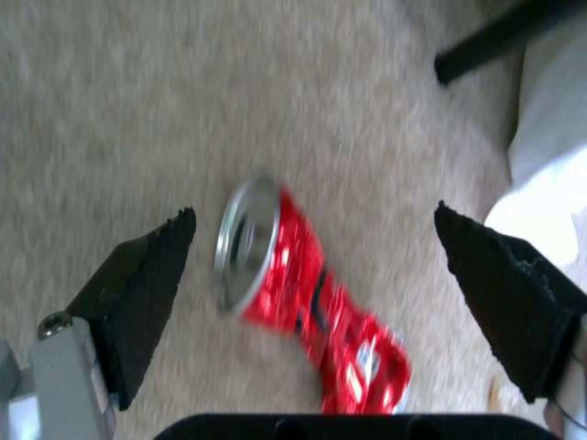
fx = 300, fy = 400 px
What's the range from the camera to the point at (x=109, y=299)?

0.072 meters.

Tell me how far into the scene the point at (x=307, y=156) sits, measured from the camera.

0.194 meters.

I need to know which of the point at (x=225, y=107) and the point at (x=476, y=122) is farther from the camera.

The point at (x=476, y=122).

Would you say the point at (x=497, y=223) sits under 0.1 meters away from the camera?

No.

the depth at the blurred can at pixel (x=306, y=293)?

0.187 meters.

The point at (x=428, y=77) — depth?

0.278 meters.

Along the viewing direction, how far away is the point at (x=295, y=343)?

0.190 meters.

